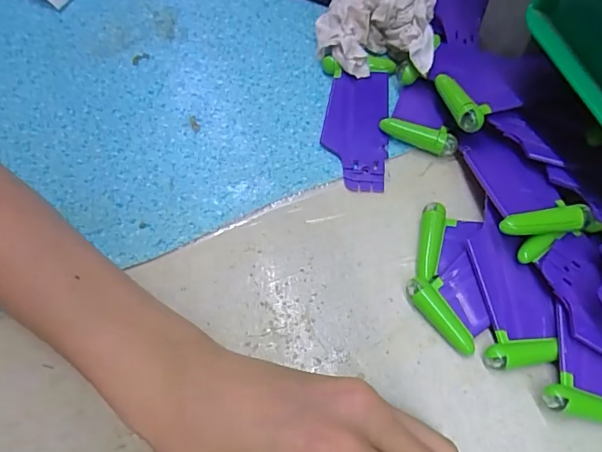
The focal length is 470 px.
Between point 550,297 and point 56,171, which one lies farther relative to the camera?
point 56,171

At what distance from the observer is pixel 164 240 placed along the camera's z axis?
0.845ft

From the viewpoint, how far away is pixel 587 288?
0.208 m

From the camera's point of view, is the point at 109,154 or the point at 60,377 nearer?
the point at 60,377

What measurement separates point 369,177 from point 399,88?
0.063 meters

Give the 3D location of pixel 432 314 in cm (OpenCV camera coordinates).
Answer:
(6.5, 4.3, 22.1)

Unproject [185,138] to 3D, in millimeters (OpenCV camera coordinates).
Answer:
(-66, -50, 287)

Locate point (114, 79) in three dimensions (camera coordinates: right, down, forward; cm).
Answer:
(-11.3, -8.9, 30.7)

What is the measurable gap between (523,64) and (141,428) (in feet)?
0.870

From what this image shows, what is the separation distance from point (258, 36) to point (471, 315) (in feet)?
0.731

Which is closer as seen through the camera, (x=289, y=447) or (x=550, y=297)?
(x=289, y=447)

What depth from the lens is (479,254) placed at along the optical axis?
0.227 m

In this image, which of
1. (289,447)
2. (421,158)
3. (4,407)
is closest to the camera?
(289,447)

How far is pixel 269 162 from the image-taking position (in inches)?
10.86

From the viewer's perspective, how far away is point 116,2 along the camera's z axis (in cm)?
33.8

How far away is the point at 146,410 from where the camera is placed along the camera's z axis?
17.7cm

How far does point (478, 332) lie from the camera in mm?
219

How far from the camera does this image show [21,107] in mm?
305

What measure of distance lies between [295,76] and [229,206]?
0.099m

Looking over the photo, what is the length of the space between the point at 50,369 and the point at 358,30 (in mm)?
248

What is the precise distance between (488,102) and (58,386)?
25.9 centimetres

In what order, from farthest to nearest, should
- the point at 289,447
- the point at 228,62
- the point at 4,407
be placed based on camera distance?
the point at 228,62 → the point at 4,407 → the point at 289,447

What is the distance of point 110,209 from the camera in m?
0.267
